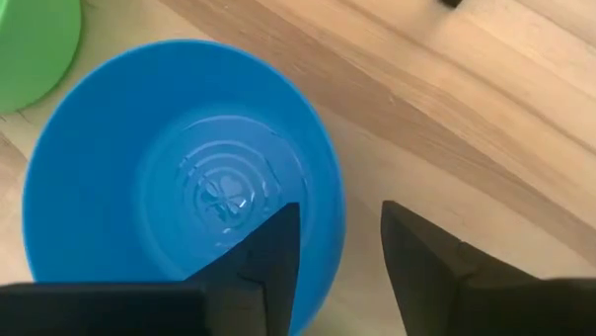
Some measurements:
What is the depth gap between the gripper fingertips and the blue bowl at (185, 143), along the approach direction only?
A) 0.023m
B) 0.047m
B
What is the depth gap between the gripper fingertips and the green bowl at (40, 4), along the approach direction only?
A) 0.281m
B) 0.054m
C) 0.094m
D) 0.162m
B
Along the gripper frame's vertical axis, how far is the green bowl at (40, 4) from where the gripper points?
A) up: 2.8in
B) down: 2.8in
A
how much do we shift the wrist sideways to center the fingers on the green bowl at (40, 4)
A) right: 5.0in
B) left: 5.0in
B
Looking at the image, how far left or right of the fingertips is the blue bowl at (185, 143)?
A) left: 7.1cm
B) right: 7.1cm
A
